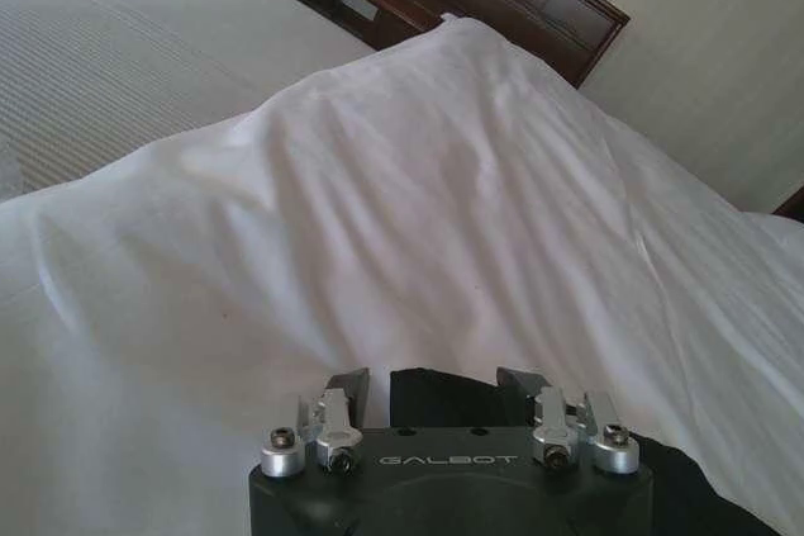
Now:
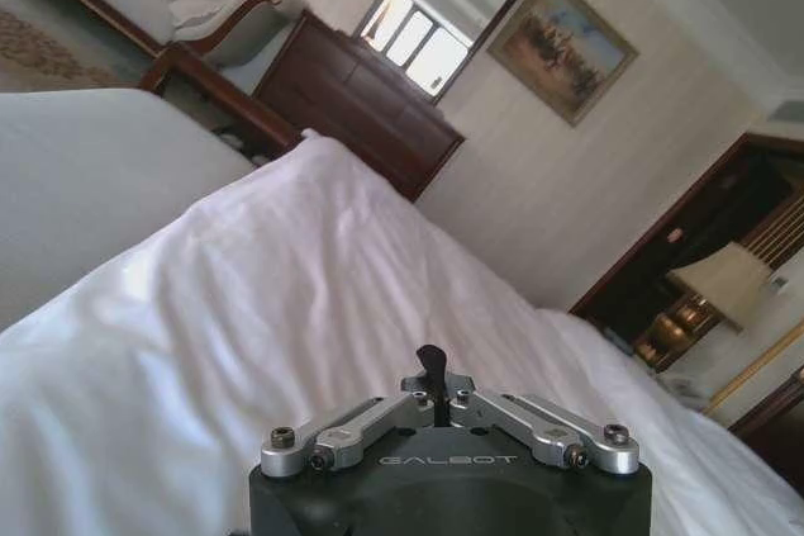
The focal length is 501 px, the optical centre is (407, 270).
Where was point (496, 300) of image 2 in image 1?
[697, 195]
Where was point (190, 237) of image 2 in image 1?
[313, 91]
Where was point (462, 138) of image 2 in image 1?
[626, 18]
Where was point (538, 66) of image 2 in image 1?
out of view
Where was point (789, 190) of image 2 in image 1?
out of view
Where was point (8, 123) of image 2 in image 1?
[126, 9]
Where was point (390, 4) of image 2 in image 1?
out of view
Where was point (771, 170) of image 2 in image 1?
out of view
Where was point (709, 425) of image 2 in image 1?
out of view
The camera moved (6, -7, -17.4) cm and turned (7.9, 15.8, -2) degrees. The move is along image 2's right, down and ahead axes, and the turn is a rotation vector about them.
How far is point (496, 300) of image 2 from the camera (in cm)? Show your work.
Same point in image 1: (697, 195)
Lens distortion: small
Without the rotation = (697, 195) rotated by (-7.9, -15.8, 2) degrees = (534, 276)
Parallax in x = 534 - 496 = 38 px
Pixels from centre = 534 - 407 = 127 px
Depth = (focal length × move right - pixels from centre × move ahead) / parallax = (501 × 6 - 127 × (-17.4)) / 38 = (3006 - (-2209.8)) / 38 = 5215.8 / 38 = 137.3 cm
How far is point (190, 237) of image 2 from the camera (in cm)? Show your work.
Same point in image 1: (313, 91)
Lens distortion: small
Without the rotation = (313, 91) rotated by (-7.9, -15.8, 2) degrees = (171, 148)
Parallax in y = 148 - 237 = -89 px
Pixels from centre = 148 - 270 = -122 px
Depth = (focal length × move down - pixels from centre × move ahead) / parallax = (501 × (-7) - (-122) × (-17.4)) / (-89) = (-3507 - 2122.8) / (-89) = -5629.8 / (-89) = 63.3 cm
